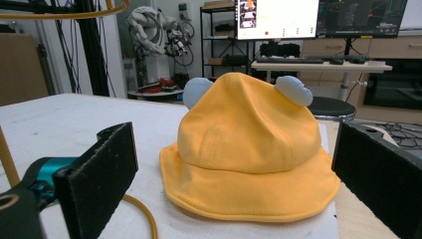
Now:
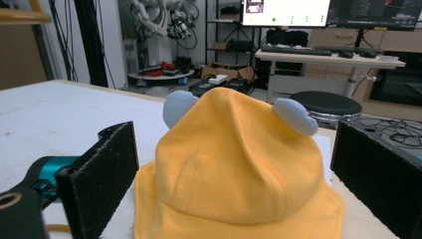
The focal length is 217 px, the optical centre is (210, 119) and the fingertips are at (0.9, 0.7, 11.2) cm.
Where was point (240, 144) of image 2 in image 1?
[252, 113]
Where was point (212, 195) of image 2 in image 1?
[231, 152]
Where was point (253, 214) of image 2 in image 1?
[266, 163]
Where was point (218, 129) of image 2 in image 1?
[231, 106]
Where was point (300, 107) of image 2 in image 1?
[297, 80]
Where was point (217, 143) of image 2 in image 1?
[231, 117]
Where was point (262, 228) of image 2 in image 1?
[274, 176]
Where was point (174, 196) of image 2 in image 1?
[200, 157]
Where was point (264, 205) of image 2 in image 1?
[274, 155]
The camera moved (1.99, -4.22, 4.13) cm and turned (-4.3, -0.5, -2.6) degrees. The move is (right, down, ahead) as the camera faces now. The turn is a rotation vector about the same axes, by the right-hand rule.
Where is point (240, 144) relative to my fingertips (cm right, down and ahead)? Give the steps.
Same point in image 1: (252, 113)
Lens distortion: small
With the camera's turn undone = (252, 113) rotated by (4.3, 0.5, 2.6) degrees = (255, 99)
Disparity in y = 99 − 144 = -45 px
Pixels from centre = 99 − 119 = -20 px
Depth = (focal length × move down − pixels from centre × move ahead) ÷ disparity = (217 × (-4.22) − (-20) × 4.13) ÷ (-45) = (-915.74 − (-82.6)) ÷ (-45) = -833.14 ÷ (-45) = 18.5 cm
Right of the camera = (x − centre x) × depth ÷ focal length = (240 − 210) × 18.5 ÷ 217 = 2.6 cm
Down from the camera = (y − centre y) × depth ÷ focal length = (144 − 119) × 18.5 ÷ 217 = 2.1 cm
Offset = (right, down, depth) − fingertips = (2.6, 2.1, 18.5) − (0.9, 0.7, 11.2) = (1.7, 1.4, 7.3) cm
Between the fingers? no
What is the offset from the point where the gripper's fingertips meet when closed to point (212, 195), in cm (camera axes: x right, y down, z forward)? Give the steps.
Same point in image 1: (231, 152)
Lens distortion: small
With the camera's turn undone = (231, 152) rotated by (4.3, 0.5, 2.6) degrees = (232, 136)
Disparity in y = 136 − 195 = -59 px
Pixels from centre = 136 − 119 = 17 px
Depth = (focal length × move down − pixels from centre × move ahead) ÷ disparity = (217 × (-4.22) − 17 × 4.13) ÷ (-59) = (-915.74 − 70.21) ÷ (-59) = -985.95 ÷ (-59) = 16.7 cm
Right of the camera = (x − centre x) × depth ÷ focal length = (212 − 210) × 16.7 ÷ 217 = 0.2 cm
Down from the camera = (y − centre y) × depth ÷ focal length = (195 − 119) × 16.7 ÷ 217 = 5.8 cm
Offset = (right, down, depth) − fingertips = (0.2, 5.8, 16.7) − (0.9, 0.7, 11.2) = (-0.7, 5.1, 5.5) cm
Between the fingers? no
